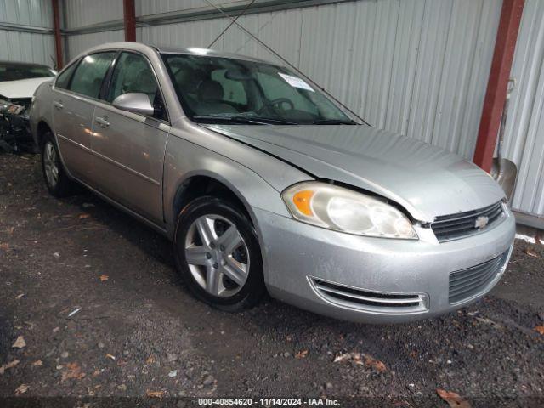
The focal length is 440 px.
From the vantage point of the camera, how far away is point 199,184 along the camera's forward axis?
2.66 meters

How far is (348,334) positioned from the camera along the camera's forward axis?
2.49m

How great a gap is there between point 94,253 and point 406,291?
7.88ft

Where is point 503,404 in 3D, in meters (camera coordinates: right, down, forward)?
(1.06, 0.91, 2.02)

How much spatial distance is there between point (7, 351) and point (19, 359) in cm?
10

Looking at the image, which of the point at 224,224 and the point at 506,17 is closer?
the point at 224,224

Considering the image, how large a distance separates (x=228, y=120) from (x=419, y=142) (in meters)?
1.29

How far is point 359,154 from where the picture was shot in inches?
93.5

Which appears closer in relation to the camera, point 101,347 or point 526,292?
point 101,347

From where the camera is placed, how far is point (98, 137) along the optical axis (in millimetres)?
3389

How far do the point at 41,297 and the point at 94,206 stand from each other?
72.3 inches

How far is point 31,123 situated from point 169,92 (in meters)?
2.63

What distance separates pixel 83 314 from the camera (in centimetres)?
254

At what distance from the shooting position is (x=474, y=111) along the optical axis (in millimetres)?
4523

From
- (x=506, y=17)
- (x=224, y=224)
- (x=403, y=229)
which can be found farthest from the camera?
(x=506, y=17)

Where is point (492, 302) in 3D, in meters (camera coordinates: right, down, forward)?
(1.50, 0.67, 3.01)

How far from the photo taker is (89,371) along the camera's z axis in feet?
6.81

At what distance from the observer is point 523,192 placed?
4359 mm

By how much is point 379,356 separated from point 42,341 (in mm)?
1747

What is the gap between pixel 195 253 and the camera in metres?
2.59

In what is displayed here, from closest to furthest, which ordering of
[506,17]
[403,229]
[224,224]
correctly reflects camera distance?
[403,229], [224,224], [506,17]

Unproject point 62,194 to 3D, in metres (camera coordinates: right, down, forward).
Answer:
(-2.14, -0.10, 4.53)
